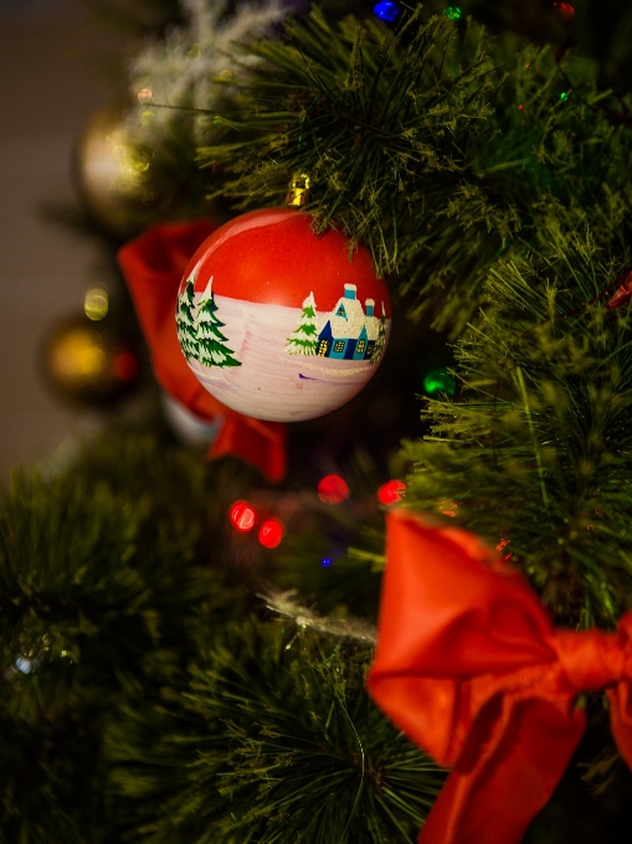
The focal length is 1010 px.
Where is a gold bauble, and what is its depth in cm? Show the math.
Position in the image: (113, 174)
Edges: (98, 109), (128, 236)
Apparent size = √((128 − 98)² + (236 − 109)²) = 130 px
True size ≈ 6.7 cm
Distance = focal length × true size / apparent size = 1010 × 6.7 / 130 = 52.1 cm
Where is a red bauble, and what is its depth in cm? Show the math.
Position in the image: (281, 315)
Edges: (194, 256), (370, 375)
Apparent size = √((370 − 194)² + (375 − 256)²) = 212 px
True size ≈ 7.3 cm
Distance = focal length × true size / apparent size = 1010 × 7.3 / 212 = 34.8 cm
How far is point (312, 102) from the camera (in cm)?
33.6
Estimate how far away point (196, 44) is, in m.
0.47
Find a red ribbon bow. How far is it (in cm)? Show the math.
Position in the image: (168, 359)
Edges: (140, 235), (272, 480)
Apparent size = √((272 − 140)² + (480 − 235)²) = 278 px
True size ≈ 11.9 cm
Distance = focal length × true size / apparent size = 1010 × 11.9 / 278 = 43.2 cm
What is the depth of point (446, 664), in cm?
30.5
